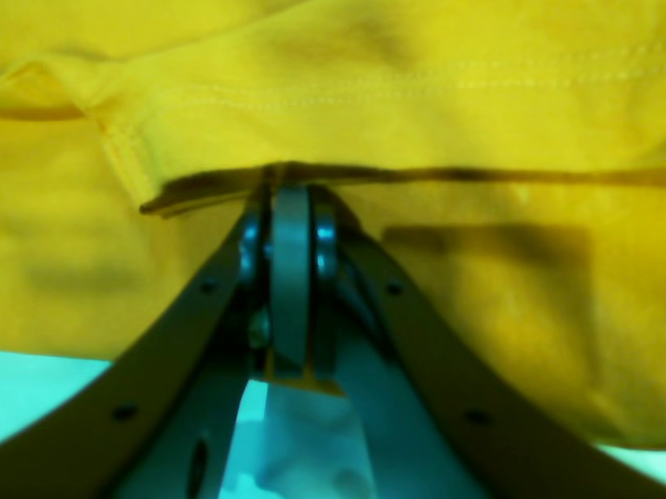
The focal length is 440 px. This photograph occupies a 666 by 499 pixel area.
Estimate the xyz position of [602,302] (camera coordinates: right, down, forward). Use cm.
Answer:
(5.8, 1.1, 9.9)

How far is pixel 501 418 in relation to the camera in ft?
0.185

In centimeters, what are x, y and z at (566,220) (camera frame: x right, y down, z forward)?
(4.9, -0.6, 9.7)

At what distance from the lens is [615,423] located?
10.2 centimetres

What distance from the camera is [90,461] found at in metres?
0.045

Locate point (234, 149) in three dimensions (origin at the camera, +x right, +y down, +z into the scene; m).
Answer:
(-0.023, -0.024, 0.104)

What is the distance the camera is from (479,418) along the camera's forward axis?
0.187ft

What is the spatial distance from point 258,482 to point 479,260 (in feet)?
0.308

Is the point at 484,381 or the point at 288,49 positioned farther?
the point at 288,49

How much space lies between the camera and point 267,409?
0.418ft

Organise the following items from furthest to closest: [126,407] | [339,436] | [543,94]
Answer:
[339,436] > [543,94] > [126,407]

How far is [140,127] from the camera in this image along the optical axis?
10.8 centimetres

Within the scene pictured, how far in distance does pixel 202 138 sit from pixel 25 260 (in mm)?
77

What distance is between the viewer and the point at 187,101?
104 mm

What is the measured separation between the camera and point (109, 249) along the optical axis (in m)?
0.124

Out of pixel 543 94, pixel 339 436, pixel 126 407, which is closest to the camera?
pixel 126 407

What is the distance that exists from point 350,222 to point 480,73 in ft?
0.131

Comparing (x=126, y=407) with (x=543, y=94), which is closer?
(x=126, y=407)

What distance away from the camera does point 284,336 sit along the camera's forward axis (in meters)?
0.092

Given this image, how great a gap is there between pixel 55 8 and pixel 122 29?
24mm

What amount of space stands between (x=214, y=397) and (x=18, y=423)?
5.27 inches

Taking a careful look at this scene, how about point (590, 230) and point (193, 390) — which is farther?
point (590, 230)
